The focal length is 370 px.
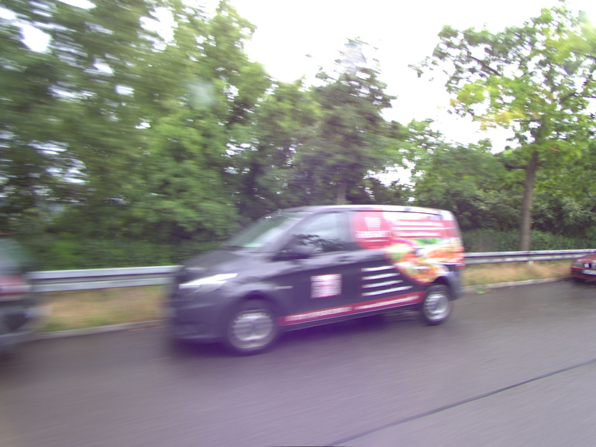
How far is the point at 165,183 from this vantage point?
1119 cm

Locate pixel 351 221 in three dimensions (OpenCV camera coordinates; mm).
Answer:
(767, -30, 5267)

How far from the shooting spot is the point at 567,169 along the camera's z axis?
14.6 m

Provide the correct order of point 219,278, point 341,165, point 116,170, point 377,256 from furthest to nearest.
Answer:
1. point 116,170
2. point 341,165
3. point 377,256
4. point 219,278

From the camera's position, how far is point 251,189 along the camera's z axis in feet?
43.0

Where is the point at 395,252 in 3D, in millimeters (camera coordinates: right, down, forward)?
(1486, 431, 5531)

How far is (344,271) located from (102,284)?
3874 millimetres

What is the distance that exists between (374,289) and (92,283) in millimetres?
4396

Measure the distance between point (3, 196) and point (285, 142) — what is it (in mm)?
8457

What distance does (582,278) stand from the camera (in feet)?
35.5

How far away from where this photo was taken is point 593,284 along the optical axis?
1000 cm

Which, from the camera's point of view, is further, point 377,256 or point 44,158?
point 44,158

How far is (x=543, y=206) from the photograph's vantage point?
63.7 ft

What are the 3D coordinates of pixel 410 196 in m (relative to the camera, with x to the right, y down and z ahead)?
(5.24, -1.20, 16.83)

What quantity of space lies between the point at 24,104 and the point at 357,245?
5.82m

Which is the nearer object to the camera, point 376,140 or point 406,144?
point 376,140

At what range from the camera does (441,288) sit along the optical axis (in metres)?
6.02

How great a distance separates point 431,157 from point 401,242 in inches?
234

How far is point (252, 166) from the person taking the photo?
1293 cm

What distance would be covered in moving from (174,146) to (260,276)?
8089mm

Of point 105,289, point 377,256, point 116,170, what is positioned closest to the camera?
point 377,256

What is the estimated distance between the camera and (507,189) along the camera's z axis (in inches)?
663

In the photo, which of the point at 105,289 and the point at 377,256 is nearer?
the point at 377,256
